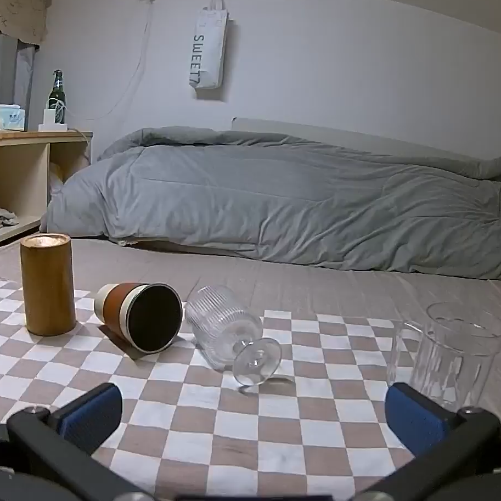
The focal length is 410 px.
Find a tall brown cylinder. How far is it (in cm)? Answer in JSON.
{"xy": [45, 254], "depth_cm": 44.6}
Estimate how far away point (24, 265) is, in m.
0.450
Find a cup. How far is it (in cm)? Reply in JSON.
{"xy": [145, 314], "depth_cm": 47.5}
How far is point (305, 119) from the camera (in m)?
1.431
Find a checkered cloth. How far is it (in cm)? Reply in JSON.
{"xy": [310, 432], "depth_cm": 36.0}
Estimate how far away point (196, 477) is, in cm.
29.5
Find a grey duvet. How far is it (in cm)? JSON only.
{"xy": [268, 197], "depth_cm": 118.2}
